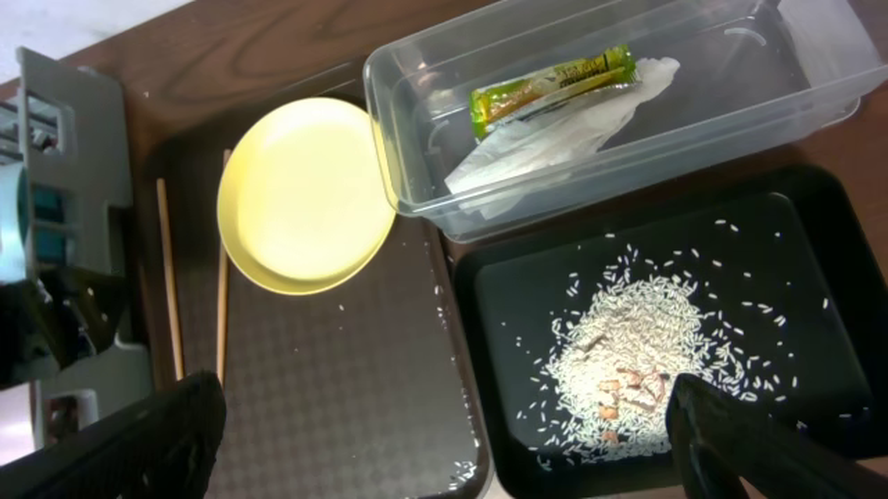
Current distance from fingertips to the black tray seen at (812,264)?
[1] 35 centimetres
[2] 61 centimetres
1
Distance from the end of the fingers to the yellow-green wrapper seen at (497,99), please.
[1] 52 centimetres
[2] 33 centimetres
2
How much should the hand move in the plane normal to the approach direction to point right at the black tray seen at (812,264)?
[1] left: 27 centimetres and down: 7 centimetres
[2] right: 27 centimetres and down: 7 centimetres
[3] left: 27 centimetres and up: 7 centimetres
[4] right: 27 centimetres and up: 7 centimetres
2
